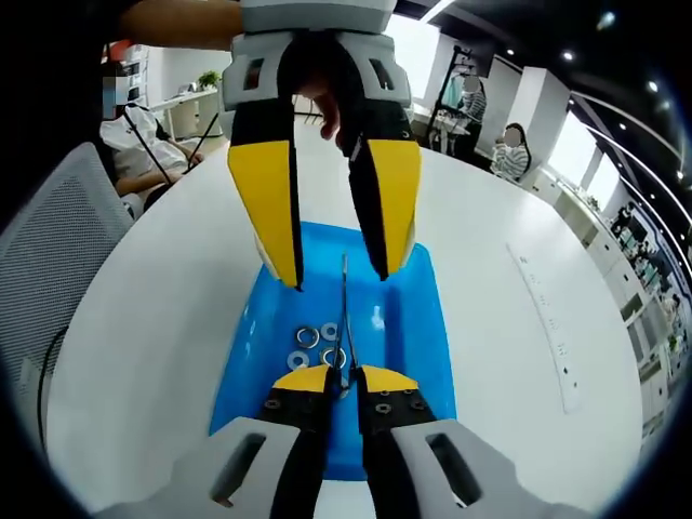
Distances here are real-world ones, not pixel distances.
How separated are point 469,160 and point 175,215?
7.786 ft

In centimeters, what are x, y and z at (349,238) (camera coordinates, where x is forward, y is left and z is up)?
(18.3, -0.2, 2.1)

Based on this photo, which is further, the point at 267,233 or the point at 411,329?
the point at 411,329

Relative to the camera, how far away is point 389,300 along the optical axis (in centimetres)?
20.2

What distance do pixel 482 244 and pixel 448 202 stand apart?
0.367 ft

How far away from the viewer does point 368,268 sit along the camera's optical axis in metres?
0.202

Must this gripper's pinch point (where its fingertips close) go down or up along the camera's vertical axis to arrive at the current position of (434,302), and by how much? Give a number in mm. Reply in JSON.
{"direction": "up", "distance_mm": 35}

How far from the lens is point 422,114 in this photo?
1.638 m

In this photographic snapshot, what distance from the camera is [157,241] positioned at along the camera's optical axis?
19.9cm

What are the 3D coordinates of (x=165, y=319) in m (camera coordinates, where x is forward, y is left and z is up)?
(0.146, 0.155, -0.047)

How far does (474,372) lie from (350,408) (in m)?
0.116

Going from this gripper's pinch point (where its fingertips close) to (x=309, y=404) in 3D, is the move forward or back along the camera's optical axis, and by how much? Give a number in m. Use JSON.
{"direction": "back", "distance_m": 0.057}

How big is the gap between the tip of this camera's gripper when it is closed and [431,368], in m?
0.050

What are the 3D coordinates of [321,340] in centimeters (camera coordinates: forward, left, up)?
(16.6, 2.0, -5.7)

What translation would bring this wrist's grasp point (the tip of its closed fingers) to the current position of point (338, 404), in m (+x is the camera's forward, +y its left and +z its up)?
(0.009, 0.010, -0.034)

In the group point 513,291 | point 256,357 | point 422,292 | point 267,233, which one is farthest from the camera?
point 513,291

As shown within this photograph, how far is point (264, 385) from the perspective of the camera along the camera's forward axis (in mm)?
132

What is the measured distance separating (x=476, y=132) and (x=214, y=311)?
2.494m

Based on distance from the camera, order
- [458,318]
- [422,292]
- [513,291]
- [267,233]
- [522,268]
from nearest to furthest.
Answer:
[267,233], [422,292], [458,318], [513,291], [522,268]

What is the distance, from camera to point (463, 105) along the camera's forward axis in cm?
132.6

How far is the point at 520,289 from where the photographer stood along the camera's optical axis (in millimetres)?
256

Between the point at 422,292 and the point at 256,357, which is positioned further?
the point at 422,292

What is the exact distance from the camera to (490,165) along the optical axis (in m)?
1.708

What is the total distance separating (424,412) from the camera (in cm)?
6.3

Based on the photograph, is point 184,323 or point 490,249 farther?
point 490,249

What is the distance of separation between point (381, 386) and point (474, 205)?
1.420 ft

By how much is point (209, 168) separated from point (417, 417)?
1.454 ft
